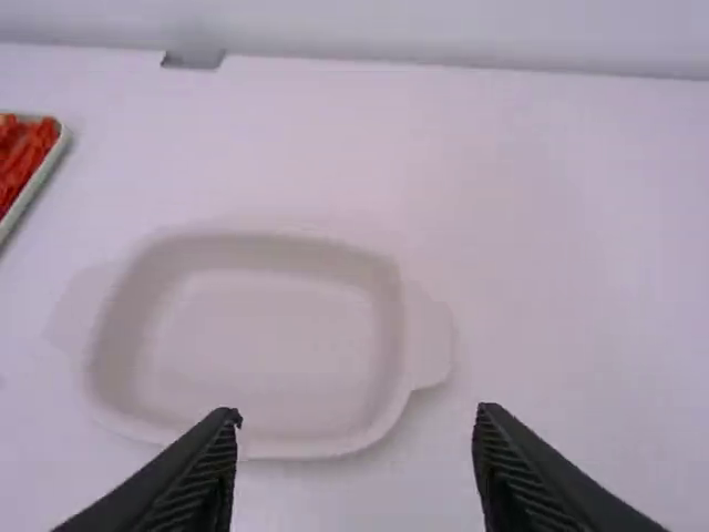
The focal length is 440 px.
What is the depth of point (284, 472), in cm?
25.0
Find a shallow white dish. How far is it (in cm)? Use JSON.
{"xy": [306, 333], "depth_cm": 29.6}
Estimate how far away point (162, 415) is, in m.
0.27
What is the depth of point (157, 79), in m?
0.45
